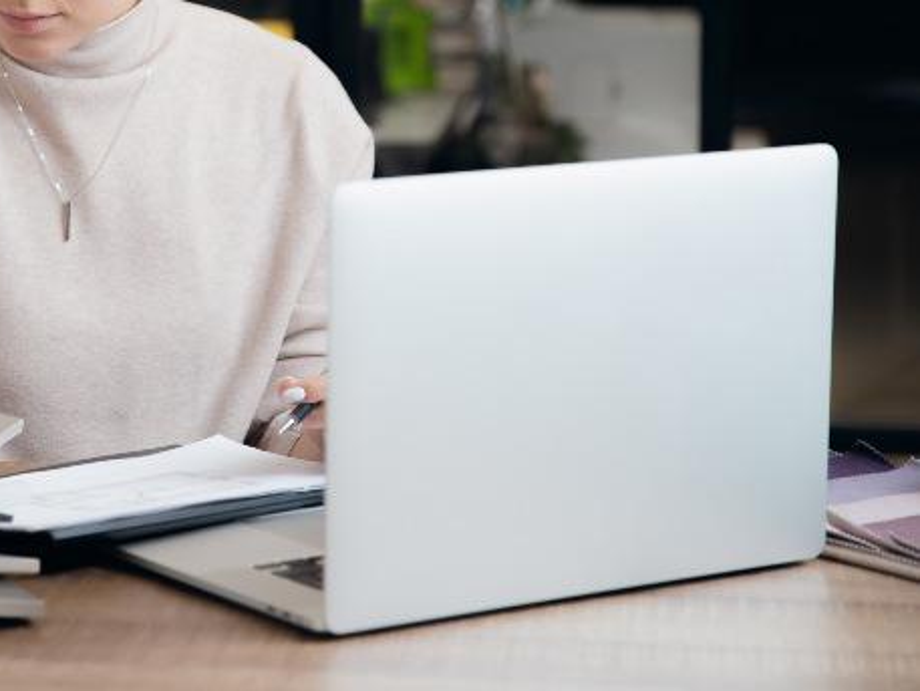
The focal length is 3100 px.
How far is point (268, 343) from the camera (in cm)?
256.5
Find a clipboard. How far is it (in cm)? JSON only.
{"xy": [75, 534], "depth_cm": 185.5}
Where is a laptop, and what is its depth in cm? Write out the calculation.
Pixel: (556, 393)
Edges: (182, 581), (834, 236)
Size in the image = √((834 − 182)² + (581 − 236)²) = 738 px
Real size ≈ 41.9 cm
Distance from the camera = focal length × real size / size in the image = 3100 × 41.9 / 738 = 176.0 cm
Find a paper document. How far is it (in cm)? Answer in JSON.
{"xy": [119, 486], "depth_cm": 197.3}
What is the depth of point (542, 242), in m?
1.722
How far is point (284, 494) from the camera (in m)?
1.930
